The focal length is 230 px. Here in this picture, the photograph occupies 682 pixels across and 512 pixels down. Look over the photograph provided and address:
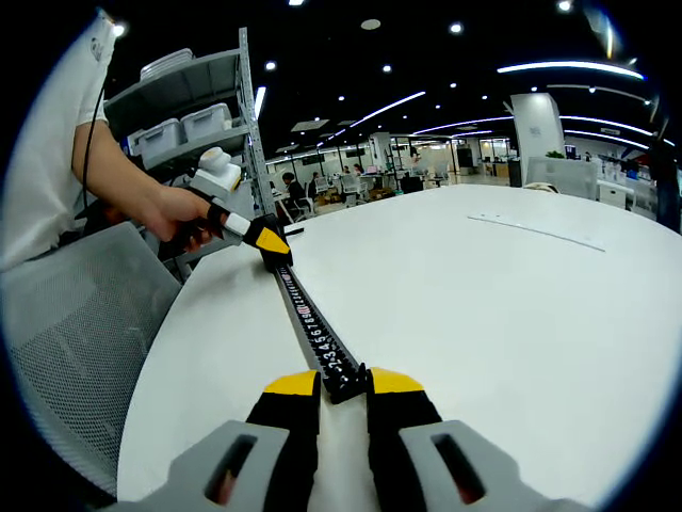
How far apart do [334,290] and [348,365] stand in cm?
12.5

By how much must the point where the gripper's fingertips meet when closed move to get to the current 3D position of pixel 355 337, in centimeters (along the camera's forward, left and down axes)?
(4.2, -0.4, -0.4)

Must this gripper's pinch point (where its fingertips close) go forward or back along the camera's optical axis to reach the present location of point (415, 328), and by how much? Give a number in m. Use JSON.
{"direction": "forward", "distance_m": 0.038}

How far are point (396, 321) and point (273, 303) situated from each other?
14.2cm

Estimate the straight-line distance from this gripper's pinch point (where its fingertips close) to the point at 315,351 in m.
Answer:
0.031

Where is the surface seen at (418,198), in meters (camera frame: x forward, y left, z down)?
(0.708, -0.247, -0.217)

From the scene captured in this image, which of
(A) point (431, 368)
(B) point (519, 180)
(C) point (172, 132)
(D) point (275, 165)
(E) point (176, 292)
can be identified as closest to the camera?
(A) point (431, 368)

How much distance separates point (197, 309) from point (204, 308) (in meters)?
0.011

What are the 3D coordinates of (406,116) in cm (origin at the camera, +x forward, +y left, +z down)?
(516.1, -172.5, -409.5)

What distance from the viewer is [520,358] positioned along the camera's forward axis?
10.3 centimetres

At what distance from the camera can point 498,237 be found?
0.938 ft

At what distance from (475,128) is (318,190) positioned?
495.8 centimetres

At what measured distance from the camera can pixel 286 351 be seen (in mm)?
166

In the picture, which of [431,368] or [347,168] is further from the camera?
[347,168]

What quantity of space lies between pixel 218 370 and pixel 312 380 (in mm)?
113

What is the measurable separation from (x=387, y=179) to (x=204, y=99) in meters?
4.735

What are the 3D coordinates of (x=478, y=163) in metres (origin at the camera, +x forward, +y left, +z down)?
(5.065, -3.771, -2.801)

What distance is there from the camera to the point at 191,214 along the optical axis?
0.846 ft

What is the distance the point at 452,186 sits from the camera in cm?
92.6

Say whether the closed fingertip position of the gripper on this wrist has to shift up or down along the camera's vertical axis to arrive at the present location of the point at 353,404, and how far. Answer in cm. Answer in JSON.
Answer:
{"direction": "down", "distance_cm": 1.9}

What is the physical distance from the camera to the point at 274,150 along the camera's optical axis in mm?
5291

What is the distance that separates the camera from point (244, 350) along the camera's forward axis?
0.567 ft

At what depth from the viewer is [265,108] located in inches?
141.03

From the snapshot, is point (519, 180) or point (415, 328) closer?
point (415, 328)

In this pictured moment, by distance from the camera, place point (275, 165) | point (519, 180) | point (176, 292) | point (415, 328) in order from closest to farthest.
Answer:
point (415, 328), point (176, 292), point (519, 180), point (275, 165)

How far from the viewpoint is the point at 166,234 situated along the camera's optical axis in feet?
0.815

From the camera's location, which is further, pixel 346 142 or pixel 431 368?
pixel 346 142
